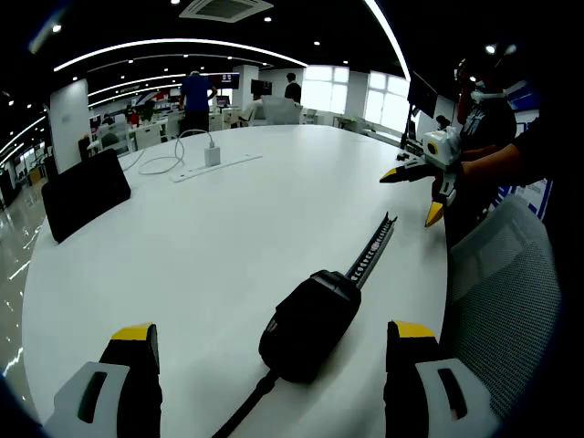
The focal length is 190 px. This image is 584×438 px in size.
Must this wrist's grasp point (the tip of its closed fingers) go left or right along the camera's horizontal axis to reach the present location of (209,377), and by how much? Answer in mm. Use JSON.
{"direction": "left", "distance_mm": 67}

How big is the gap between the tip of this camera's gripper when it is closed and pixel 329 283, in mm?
37

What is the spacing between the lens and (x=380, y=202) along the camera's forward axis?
1.380ft

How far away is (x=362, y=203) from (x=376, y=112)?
18.298ft

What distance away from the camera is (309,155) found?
26.43 inches

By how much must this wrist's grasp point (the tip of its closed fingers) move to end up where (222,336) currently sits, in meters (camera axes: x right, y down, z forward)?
(-0.060, 0.042, 0.045)

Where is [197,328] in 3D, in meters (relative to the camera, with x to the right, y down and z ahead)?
(-0.083, 0.096, 0.162)

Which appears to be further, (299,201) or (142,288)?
(299,201)

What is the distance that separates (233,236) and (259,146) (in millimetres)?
569

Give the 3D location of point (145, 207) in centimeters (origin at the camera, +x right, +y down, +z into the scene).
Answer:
(-27.5, -4.8, 32.1)

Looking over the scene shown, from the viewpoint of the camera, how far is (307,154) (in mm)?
677

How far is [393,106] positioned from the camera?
12.435 feet

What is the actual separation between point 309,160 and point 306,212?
0.342 meters

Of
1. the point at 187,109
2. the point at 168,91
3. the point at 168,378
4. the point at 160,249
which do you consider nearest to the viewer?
the point at 168,378

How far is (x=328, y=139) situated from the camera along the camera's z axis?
41.02 inches

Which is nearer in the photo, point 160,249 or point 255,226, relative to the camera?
point 160,249

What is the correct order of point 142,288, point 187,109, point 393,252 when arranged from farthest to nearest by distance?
point 187,109 → point 393,252 → point 142,288

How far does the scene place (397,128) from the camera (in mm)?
4000

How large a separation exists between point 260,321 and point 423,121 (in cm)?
522.7

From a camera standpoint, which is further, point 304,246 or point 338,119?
point 338,119

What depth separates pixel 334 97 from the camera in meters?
4.744

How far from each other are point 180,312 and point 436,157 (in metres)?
0.473

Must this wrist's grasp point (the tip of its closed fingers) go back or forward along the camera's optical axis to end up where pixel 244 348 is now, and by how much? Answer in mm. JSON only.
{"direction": "forward", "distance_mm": 39}

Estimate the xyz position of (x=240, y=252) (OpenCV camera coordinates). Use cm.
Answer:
(-5.5, 2.8, 25.3)

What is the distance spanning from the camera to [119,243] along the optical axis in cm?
23.6

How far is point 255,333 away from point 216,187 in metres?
0.324

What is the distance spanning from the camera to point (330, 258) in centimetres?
25.7
